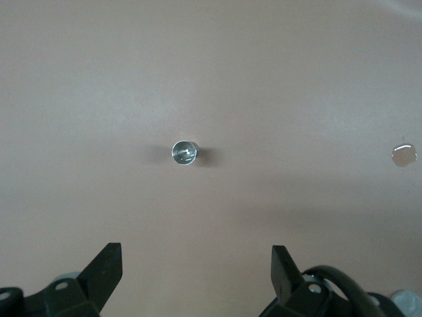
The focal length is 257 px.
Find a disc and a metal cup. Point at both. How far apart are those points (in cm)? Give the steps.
Disc: at (403, 154), depth ≈ 60.8 cm
Metal cup: at (185, 153), depth ≈ 56.1 cm
Difference across the image ≈ 51.8 cm
Depth difference = 60.8 − 56.1 = 4.7 cm
Straight-line distance = √(difference across the image² + depth difference²) = √(51.8² + 4.7²) = 52.0 cm
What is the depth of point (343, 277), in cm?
23.0
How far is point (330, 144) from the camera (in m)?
0.607
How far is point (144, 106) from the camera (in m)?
0.602
